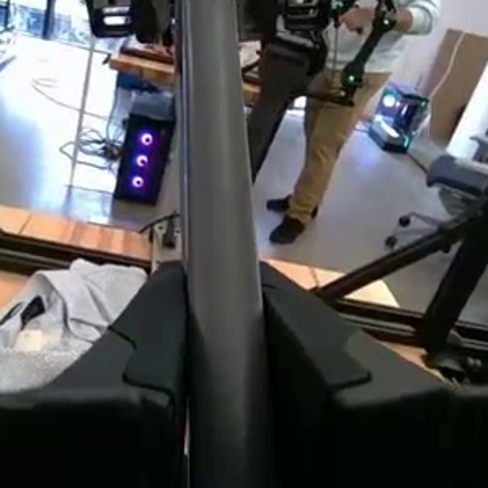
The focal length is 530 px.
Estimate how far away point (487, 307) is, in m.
2.518
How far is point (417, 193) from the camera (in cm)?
377.2
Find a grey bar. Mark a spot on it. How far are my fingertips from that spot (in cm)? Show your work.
Where the fingertips would meet: pixel (217, 291), depth ≈ 11.0 cm
Grey bar: pixel (224, 333), depth ≈ 8.2 cm
Ahead = object depth - fingertip depth = 8.2 - 11.0 = -2.8 cm
Right of the fingertips ≈ -0.1 cm
Down from the fingertips ≈ 0.2 cm
Straight-line distance = √(ahead² + right² + down²) = √((-2.8)² + (-0.1)² + 0.2²) = 2.8 cm
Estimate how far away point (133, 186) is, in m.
2.874
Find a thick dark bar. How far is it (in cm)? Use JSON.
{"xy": [464, 270], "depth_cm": 76.7}
